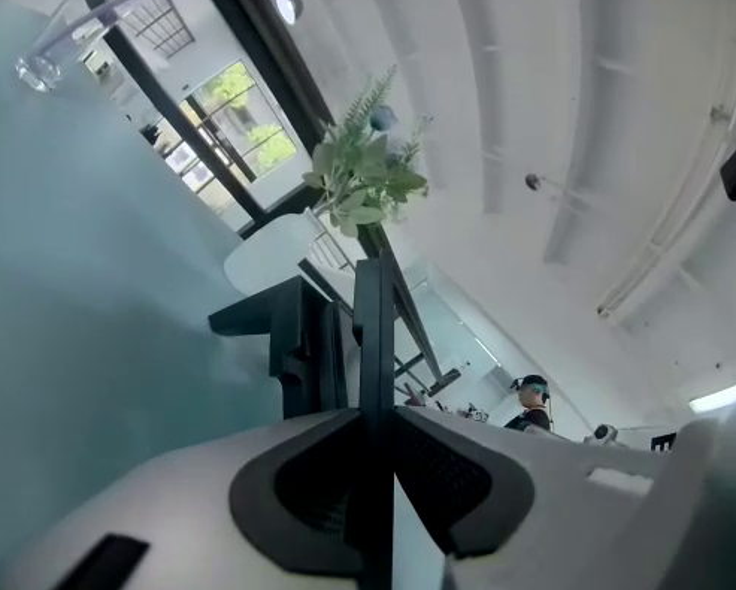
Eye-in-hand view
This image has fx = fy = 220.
From where the picture was taken, the spot at pixel x=206, y=245 is about 0.24 m away.
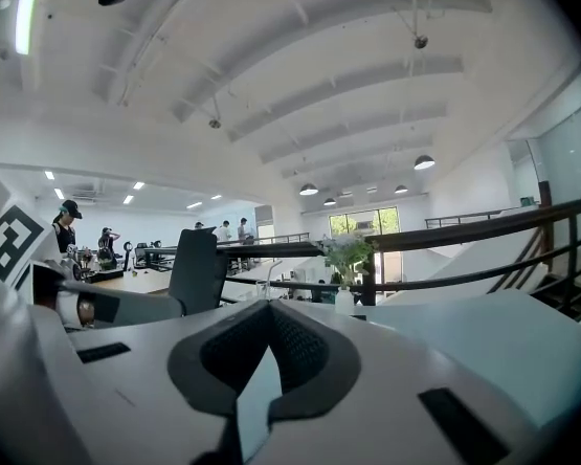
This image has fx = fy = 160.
From where the picture was taken, the spot at pixel x=375, y=185 is about 5.92 m away.
